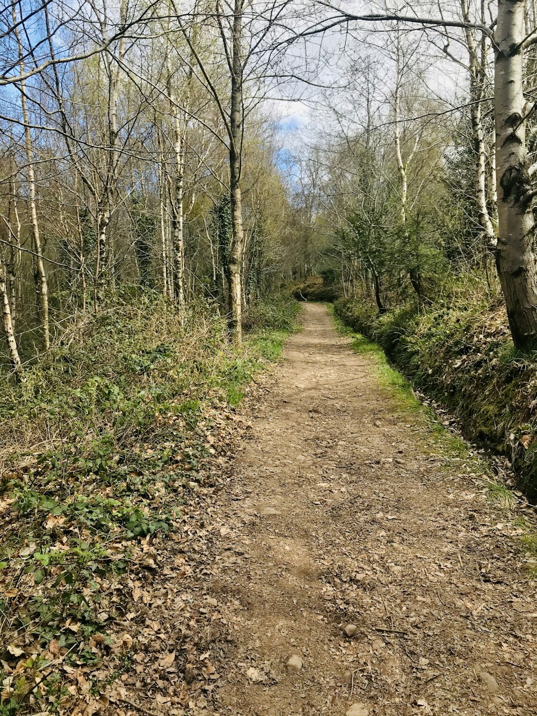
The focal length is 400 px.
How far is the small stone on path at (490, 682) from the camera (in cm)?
220.3
